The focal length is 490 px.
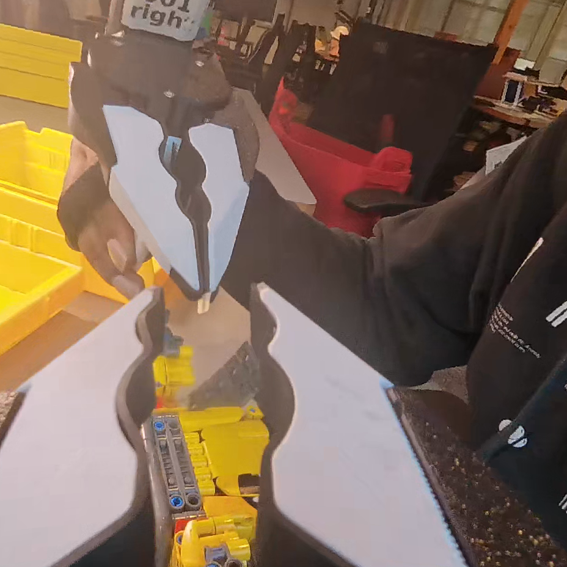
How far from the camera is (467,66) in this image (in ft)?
4.44

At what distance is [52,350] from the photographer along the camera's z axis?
420 mm

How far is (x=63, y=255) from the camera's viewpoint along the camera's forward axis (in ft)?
1.51

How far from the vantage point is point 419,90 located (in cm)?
141.4

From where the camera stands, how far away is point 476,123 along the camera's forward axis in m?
3.84

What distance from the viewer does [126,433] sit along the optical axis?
0.262 feet

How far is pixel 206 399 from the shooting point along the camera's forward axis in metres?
0.29

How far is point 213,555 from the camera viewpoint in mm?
166
